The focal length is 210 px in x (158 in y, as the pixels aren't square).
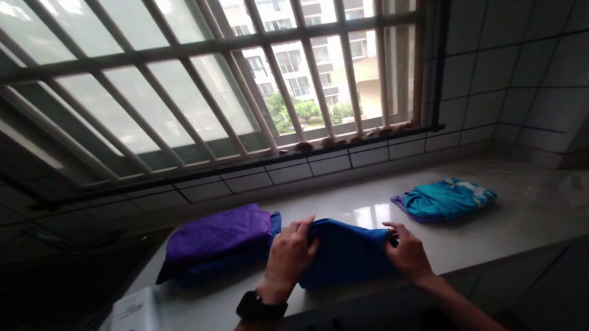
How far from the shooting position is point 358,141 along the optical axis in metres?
0.738

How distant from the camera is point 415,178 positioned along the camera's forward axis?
672mm

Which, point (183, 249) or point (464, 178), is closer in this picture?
point (183, 249)

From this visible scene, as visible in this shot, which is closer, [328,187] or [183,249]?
[183,249]

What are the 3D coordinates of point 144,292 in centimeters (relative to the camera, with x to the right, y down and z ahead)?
(-32.3, 36.7, 47.6)

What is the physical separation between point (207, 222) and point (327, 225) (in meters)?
0.343

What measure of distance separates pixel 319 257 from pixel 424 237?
0.269 metres

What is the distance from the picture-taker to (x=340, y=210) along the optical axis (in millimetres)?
709

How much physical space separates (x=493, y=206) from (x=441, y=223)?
6.97 inches

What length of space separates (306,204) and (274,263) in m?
0.444

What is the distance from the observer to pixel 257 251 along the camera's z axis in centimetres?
45.6

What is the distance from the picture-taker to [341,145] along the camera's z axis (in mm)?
741

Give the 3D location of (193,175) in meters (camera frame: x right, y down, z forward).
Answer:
(-0.322, 0.051, 0.785)

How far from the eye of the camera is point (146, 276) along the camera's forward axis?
557mm

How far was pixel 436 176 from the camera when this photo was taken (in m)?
0.662

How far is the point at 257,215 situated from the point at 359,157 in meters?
0.446

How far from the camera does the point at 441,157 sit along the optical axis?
29.20 inches

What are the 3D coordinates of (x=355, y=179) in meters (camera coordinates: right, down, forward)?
(0.223, 0.066, 0.753)

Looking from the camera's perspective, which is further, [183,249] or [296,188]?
[296,188]

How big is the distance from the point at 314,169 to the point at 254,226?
1.190 feet

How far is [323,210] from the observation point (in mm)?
720
